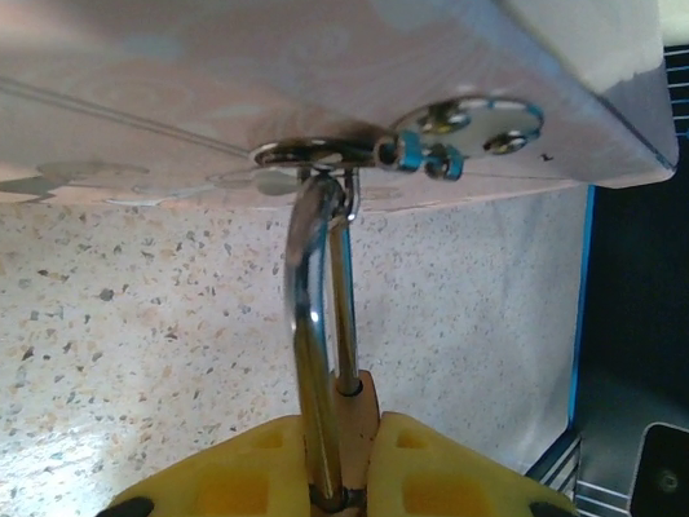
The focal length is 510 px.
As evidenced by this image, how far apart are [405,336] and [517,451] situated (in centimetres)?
24.5

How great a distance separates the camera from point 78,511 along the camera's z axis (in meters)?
0.13

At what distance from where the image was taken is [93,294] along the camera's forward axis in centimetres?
12.8

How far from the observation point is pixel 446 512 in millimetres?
70

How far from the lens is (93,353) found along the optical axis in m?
0.13

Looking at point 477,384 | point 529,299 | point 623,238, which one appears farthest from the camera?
point 623,238

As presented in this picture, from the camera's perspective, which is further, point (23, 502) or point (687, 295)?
point (687, 295)

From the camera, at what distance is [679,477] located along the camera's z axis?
0.617 feet

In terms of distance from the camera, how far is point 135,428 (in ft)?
0.46

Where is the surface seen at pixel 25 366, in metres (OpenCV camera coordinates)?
(-0.076, 0.026, 0.116)

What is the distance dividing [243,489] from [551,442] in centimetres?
53.2

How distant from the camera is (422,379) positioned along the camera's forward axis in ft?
0.91

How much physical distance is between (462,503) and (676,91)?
2.143 feet

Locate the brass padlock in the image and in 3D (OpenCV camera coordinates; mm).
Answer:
[360, 407], at (3, 25, 86)

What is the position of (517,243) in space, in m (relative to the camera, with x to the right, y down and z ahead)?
(0.131, -0.011, 0.385)

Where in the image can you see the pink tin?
[307, 44]

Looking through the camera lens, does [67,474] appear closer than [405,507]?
No

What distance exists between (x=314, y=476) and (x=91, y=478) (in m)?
0.09

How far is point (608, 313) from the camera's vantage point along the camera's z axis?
0.61 m
